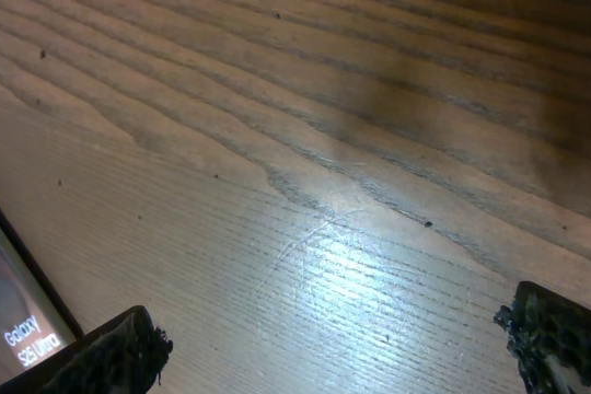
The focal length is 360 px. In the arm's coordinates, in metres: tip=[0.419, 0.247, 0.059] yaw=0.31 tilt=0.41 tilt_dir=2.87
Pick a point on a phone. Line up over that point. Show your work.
Phone: pixel (22, 333)
Going straight down, the gripper lands at: (372, 244)
Offset right in the picture ≈ -0.269 m
Offset up in the picture ≈ -0.107 m
Picture right, in the arm's axes = (cos(yaw), sin(yaw)) = (cos(0.31), sin(0.31)) = (0.952, 0.305)
Picture up, in the arm's axes = (-sin(yaw), cos(yaw)) = (-0.305, 0.952)
Move = offset right × picture right + offset up × picture up = -0.269 × (0.952, 0.305) + (-0.107) × (-0.305, 0.952) = (-0.223, -0.184) m
New position = tip + move = (0.419, 0.247) + (-0.223, -0.184) = (0.196, 0.063) m
Distance to move = √((-0.223)² + (-0.184)²) = 0.289 m
Lined up to begin with (within 0.02 m)? 0.289 ≥ 0.02, so no
